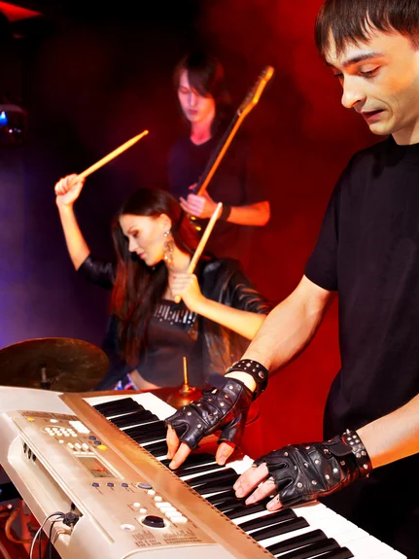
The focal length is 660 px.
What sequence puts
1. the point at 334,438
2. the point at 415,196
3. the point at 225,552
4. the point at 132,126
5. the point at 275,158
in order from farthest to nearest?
1. the point at 132,126
2. the point at 275,158
3. the point at 415,196
4. the point at 334,438
5. the point at 225,552

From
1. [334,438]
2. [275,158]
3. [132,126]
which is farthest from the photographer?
[132,126]

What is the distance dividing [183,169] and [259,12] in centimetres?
95

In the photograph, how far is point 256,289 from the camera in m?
3.26

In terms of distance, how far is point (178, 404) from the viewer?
220 cm

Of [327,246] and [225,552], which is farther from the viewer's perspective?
[327,246]

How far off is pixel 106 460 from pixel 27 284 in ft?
11.1

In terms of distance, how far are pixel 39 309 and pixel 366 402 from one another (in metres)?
3.42

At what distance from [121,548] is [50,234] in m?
3.74

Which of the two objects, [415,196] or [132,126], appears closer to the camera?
[415,196]

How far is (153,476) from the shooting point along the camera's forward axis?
1.36 meters

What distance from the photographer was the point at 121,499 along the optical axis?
3.93 ft

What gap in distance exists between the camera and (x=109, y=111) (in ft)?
14.1

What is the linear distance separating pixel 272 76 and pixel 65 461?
7.80 ft

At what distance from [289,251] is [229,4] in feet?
4.28

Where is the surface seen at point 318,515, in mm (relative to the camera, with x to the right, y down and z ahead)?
(207, 449, 1252)

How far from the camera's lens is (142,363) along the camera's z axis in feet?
11.5

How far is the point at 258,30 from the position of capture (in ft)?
10.7

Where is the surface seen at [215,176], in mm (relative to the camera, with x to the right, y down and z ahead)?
(31, -540, 3447)

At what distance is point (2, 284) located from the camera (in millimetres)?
4549

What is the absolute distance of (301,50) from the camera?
3093 millimetres

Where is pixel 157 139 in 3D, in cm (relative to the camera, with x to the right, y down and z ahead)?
(-31, -86, 402)

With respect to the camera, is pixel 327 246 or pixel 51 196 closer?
pixel 327 246
